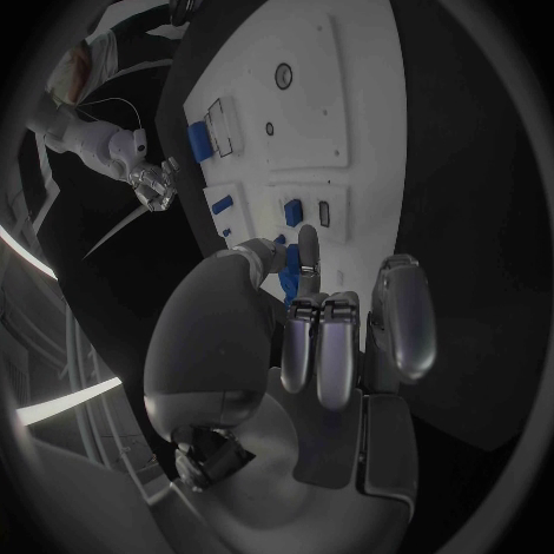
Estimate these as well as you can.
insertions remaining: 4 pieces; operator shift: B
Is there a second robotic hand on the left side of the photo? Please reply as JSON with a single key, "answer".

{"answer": "yes"}

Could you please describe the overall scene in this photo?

A wide, fisheye view shows a grey robotic hand in the foreground reaching toward a white work surface. On the surface are pale boards with dark-outlined shapes and several blue pieces. Another robotic arm and hand can be seen at the left, with dark areas around the table.

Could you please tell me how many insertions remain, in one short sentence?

There are 4 pieces left to insert.

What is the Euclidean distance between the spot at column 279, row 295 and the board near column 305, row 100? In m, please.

0.261

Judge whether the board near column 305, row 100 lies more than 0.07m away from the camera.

yes

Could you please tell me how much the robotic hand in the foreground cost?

The photo can't show its cost.

